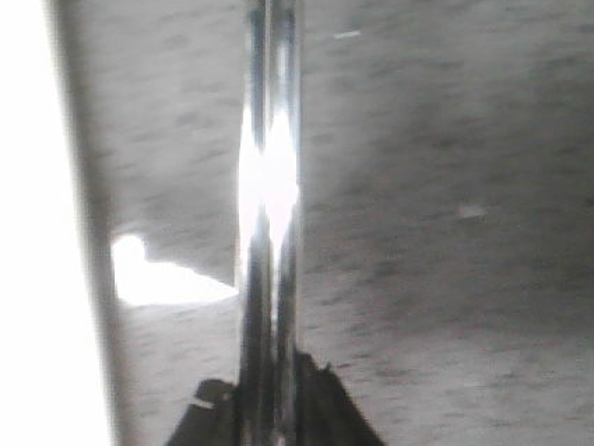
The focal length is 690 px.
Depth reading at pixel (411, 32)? 173 mm.
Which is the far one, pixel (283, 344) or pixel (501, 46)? Pixel (501, 46).
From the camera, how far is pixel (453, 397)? 188 mm.
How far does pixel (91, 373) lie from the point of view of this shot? 187 mm.
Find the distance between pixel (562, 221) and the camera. 180 mm.
